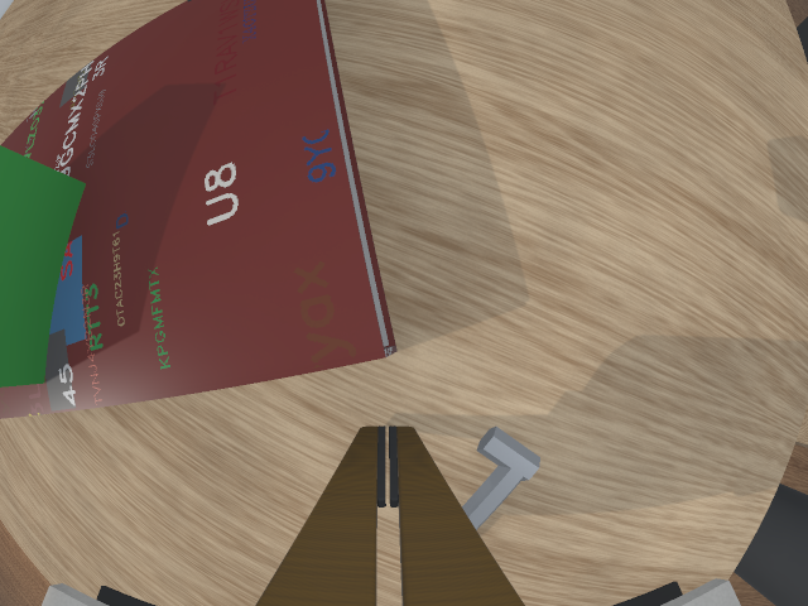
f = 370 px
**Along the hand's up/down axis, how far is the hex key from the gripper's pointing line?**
0.9 centimetres down

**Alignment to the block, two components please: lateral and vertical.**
12.9 centimetres left / 6.0 centimetres up

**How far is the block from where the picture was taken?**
8.5 centimetres

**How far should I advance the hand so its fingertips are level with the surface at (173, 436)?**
0.6 centimetres

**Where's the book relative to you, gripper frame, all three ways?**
5.2 centimetres left / 6.5 centimetres up / 1.9 centimetres forward

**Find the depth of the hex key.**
10.2 centimetres

